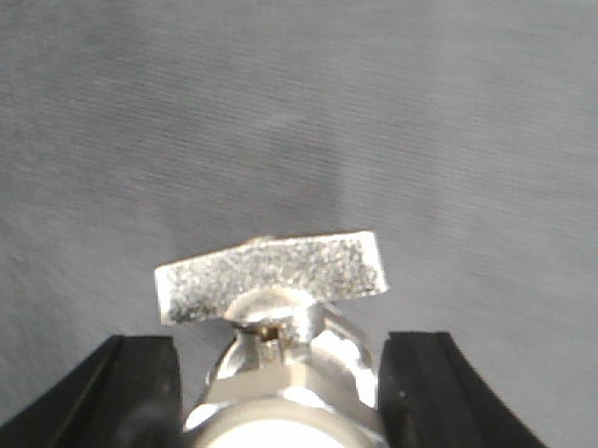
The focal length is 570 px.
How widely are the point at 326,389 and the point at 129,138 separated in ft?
0.326

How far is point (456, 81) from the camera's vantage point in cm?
16.0

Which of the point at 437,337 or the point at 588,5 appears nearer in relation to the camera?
the point at 437,337

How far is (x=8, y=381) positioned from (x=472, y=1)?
17.7cm

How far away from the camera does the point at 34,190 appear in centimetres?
16.3

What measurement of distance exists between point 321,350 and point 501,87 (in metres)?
0.096

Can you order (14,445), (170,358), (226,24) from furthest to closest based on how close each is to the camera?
(226,24) → (170,358) → (14,445)

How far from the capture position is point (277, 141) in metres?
0.162

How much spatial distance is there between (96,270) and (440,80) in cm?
11.4

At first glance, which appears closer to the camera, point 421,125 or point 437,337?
point 437,337

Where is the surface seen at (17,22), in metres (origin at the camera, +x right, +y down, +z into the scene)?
(-0.077, -0.055, 0.152)

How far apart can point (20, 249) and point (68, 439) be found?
0.356ft

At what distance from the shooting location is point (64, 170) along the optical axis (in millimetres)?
162

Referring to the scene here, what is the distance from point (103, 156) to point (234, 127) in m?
0.039

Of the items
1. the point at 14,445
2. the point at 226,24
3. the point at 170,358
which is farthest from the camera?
the point at 226,24

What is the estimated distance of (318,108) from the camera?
0.526 ft

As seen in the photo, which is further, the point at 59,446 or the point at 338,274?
the point at 338,274

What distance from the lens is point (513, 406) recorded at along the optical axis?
0.612ft

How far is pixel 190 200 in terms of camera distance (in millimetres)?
165

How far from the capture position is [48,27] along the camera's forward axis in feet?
0.502

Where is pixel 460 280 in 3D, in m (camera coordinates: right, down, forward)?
(0.048, 0.017, 0.175)

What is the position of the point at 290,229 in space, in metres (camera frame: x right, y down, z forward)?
(-0.003, 0.002, 0.169)

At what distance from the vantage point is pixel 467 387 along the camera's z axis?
0.087 metres
